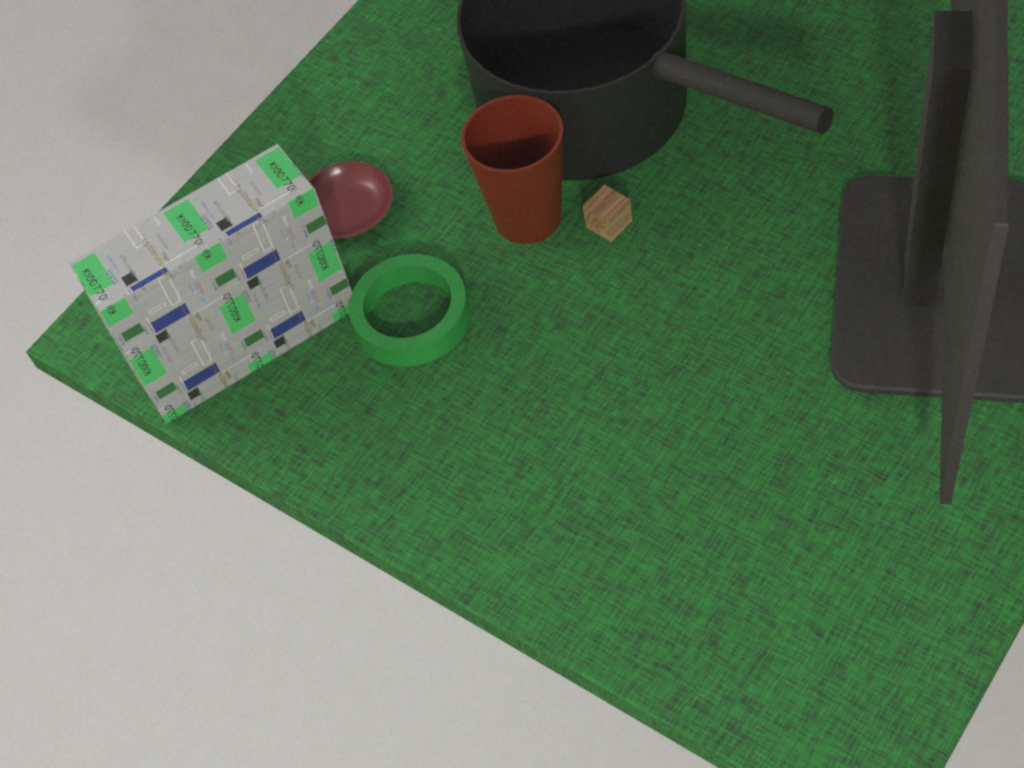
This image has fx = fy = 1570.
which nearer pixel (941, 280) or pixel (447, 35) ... pixel (941, 280)
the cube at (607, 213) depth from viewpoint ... 4 feet
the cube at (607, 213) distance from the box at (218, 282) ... 1 foot
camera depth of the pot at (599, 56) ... 5 feet
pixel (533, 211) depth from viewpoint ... 4 feet
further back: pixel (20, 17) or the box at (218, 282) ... pixel (20, 17)
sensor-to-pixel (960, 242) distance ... 4 feet
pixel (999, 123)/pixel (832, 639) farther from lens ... pixel (832, 639)
